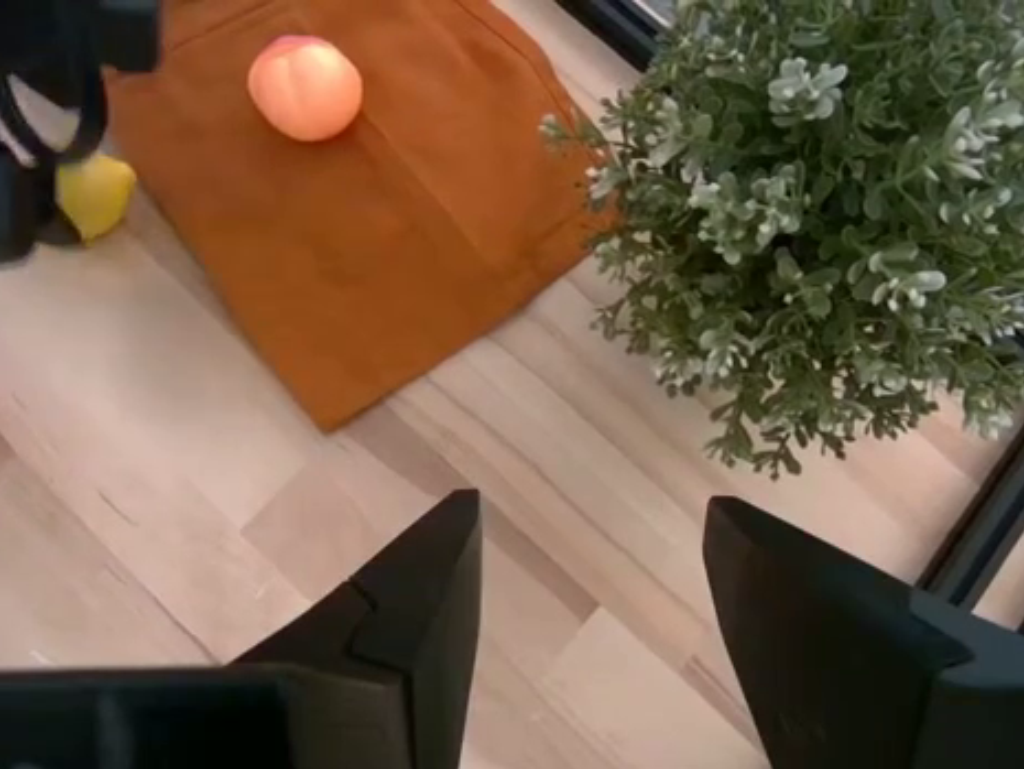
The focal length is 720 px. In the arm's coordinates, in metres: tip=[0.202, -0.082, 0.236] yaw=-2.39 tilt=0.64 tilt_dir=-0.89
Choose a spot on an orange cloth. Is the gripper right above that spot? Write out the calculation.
Orange cloth: at (377, 239)
Spot straight below the gripper: (512, 581)
Gap right in the picture ~ -0.072 m
Gap up in the picture ~ 0.176 m
Picture right, in the arm's axes = (cos(yaw), sin(yaw)) = (cos(-2.39), sin(-2.39)) = (-0.731, -0.683)
Picture up, in the arm's axes = (-sin(yaw), cos(yaw)) = (0.683, -0.731)
Move = gap right * picture right + gap up * picture up = -0.072 * (-0.731, -0.683) + 0.176 * (0.683, -0.731) = (0.173, -0.079) m
New position = tip + move = (0.202, -0.082) + (0.173, -0.079) = (0.375, -0.161) m
Length of the move = sqrt(0.173**2 + (-0.079)**2) = 0.190 m
Lined up (within 0.02 m)? 0.190 >= 0.02, so no
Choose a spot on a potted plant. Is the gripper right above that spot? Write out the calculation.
Potted plant: at (857, 146)
Spot straight below the gripper: (512, 581)
Gap right in the picture ~ 0.093 m
Gap up in the picture ~ 0.118 m
Picture right, in the arm's axes = (cos(yaw), sin(yaw)) = (cos(-2.39), sin(-2.39)) = (-0.731, -0.683)
Picture up, in the arm's axes = (-sin(yaw), cos(yaw)) = (0.683, -0.731)
Move = gap right * picture right + gap up * picture up = 0.093 * (-0.731, -0.683) + 0.118 * (0.683, -0.731) = (0.013, -0.150) m
New position = tip + move = (0.202, -0.082) + (0.013, -0.150) = (0.215, -0.232) m
Length of the move = sqrt(0.013**2 + (-0.150)**2) = 0.151 m
Lined up (within 0.02 m)? 0.151 >= 0.02, so no
